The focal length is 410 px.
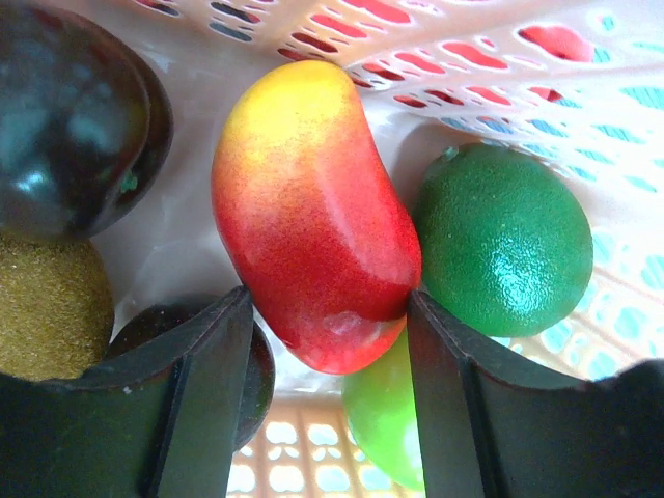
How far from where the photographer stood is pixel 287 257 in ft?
0.408

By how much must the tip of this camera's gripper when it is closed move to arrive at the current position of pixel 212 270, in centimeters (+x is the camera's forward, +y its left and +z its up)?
(3.2, 5.1, 0.8)

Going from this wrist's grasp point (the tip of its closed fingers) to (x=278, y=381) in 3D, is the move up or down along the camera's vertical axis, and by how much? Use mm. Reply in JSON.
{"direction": "down", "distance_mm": 51}

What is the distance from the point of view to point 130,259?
0.169 m

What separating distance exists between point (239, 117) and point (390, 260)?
0.065 m

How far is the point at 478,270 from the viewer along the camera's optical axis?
15.1 centimetres

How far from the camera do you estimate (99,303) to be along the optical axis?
14.2cm

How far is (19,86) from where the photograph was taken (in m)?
0.090

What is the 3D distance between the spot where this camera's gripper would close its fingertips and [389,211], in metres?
0.041

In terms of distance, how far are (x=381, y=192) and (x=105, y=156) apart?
79 mm

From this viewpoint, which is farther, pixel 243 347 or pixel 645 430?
pixel 243 347

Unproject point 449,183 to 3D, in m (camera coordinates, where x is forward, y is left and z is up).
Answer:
(0.159, -0.046, 0.027)

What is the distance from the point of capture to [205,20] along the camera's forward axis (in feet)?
0.431

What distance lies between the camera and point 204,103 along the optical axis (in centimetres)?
15.6

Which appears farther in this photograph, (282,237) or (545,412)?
(282,237)

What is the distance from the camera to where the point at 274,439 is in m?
0.196

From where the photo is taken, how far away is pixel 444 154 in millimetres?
178

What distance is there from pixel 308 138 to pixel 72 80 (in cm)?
6.1

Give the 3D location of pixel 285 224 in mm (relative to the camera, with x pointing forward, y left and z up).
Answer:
(122, 14, 8)

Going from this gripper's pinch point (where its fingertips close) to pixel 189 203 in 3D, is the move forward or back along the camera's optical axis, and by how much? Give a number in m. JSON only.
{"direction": "forward", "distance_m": 0.020}

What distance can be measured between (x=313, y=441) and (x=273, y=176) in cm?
14.2

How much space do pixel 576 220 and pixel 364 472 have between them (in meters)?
0.147

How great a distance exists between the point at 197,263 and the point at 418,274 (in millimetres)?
97

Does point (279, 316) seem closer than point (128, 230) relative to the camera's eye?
Yes

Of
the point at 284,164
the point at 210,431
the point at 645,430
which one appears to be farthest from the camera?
the point at 284,164

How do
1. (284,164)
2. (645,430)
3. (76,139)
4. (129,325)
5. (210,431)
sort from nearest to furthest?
(645,430), (210,431), (76,139), (284,164), (129,325)

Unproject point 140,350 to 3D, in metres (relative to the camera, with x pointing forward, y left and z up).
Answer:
(0.086, 0.041, -0.021)
